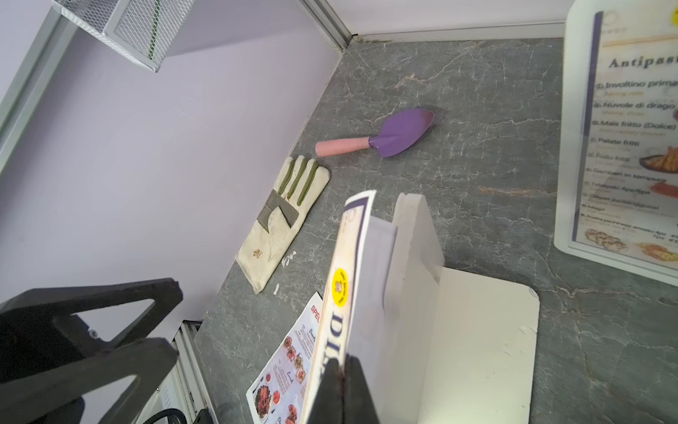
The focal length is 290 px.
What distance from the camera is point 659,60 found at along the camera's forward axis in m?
0.131

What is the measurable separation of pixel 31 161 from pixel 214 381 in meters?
0.440

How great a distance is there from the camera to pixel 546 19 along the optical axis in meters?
0.351

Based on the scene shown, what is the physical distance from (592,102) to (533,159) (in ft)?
0.560

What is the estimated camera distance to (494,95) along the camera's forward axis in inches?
14.58

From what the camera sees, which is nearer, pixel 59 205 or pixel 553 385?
pixel 553 385

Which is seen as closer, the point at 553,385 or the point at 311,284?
the point at 553,385

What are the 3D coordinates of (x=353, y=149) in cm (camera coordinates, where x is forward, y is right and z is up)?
(48.7, 2.6, 9.9)

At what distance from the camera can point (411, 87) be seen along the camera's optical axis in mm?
464

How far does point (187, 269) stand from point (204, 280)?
0.047 metres

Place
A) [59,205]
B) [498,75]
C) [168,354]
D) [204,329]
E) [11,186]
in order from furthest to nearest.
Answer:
[204,329] > [59,205] > [11,186] > [498,75] > [168,354]

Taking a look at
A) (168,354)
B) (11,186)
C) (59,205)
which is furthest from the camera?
(59,205)

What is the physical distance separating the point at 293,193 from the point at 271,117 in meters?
0.181

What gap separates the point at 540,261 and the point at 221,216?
56.8cm

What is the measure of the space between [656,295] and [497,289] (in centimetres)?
11.2

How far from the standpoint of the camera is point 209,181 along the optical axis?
0.585m

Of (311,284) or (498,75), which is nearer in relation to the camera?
(498,75)

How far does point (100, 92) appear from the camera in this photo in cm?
44.7

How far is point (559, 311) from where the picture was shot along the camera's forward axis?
10.28 inches

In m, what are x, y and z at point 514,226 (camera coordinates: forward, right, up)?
(0.306, 0.188, -0.014)

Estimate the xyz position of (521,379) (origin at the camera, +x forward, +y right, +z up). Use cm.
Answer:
(25.6, 16.4, -14.0)

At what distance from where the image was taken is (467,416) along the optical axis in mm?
271

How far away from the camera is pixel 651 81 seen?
13.9 cm
